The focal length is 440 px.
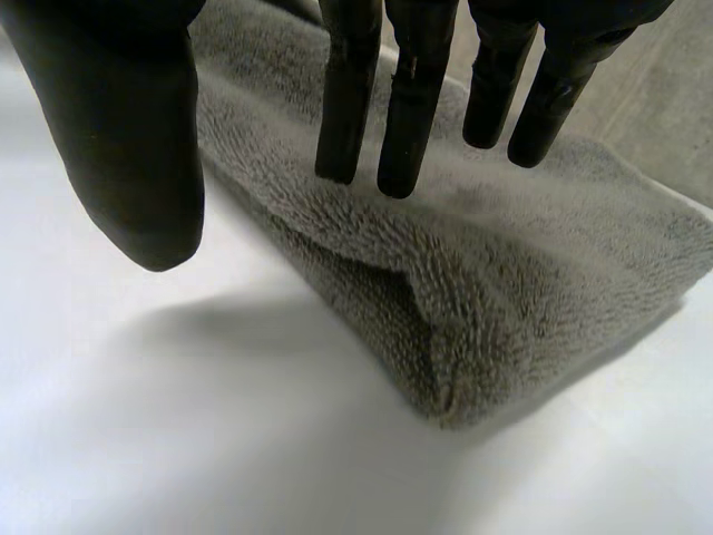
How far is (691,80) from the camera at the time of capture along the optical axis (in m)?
0.540

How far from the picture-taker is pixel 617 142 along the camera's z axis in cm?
61.1

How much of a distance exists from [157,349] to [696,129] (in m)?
0.666

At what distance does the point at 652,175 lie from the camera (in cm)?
58.5

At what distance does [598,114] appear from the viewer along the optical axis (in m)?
0.622

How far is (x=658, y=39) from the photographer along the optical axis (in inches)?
21.92

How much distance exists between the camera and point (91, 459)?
0.116 meters

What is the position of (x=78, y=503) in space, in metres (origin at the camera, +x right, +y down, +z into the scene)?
(-0.068, 0.060, 0.108)

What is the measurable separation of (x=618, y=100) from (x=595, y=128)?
0.045m

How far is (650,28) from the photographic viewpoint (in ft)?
1.845

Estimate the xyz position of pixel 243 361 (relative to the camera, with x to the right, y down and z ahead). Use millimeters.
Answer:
(-37, 33, 148)

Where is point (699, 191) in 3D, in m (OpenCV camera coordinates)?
(0.440, -0.092, 0.552)

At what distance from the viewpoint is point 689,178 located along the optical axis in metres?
0.558

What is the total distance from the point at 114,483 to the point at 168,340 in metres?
0.045

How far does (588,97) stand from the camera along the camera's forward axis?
62.9cm

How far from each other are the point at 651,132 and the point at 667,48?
0.101 metres
